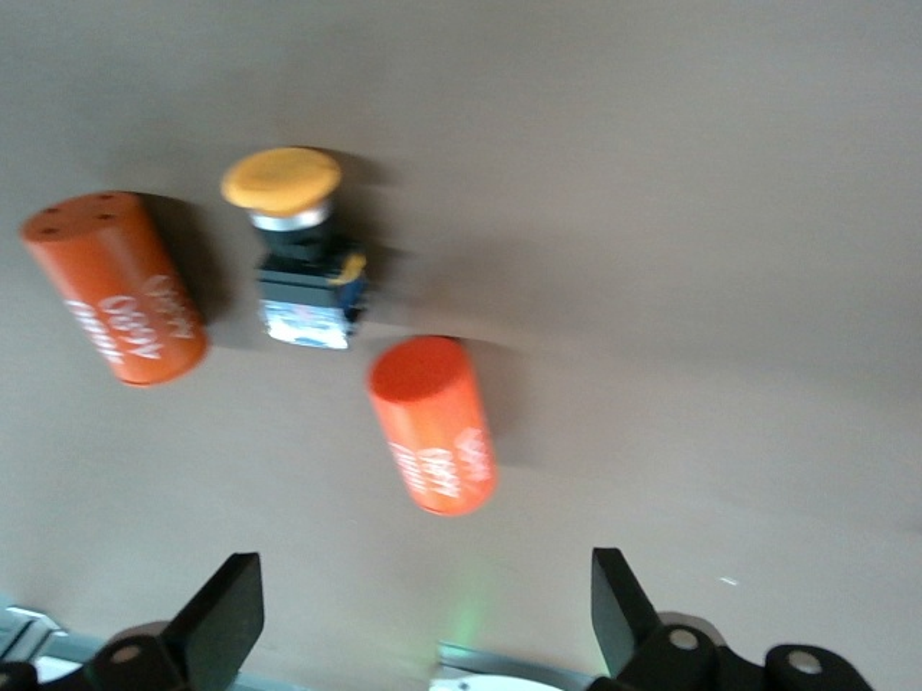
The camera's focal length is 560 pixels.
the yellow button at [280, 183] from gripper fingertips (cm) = 13.9
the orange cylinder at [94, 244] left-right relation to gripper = left
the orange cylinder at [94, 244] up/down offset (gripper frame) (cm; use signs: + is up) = 10.0
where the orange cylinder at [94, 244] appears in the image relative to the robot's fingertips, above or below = above
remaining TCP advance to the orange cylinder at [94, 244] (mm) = 67
